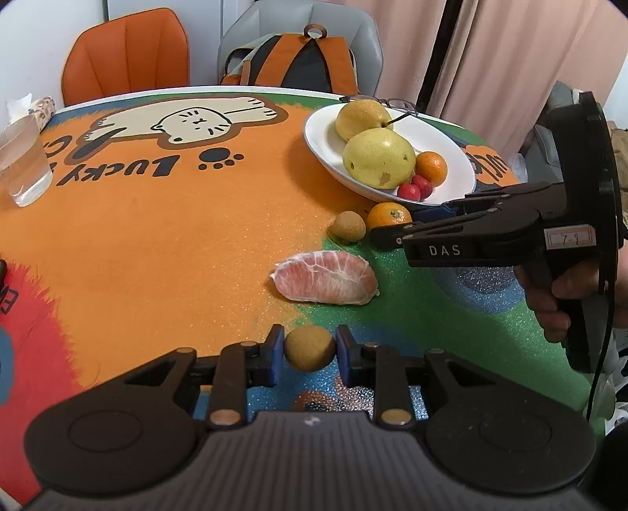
The range from the camera to the tabletop at pixel <165, 244> is 23.3 centimeters.
When the small tan round fruit at pixel <309, 348> and the peeled pink citrus segment at pixel <326, 277> are compared by camera distance, the farther is the peeled pink citrus segment.
Measured from the camera, the surface at <210, 297> is 21.0 centimeters away.
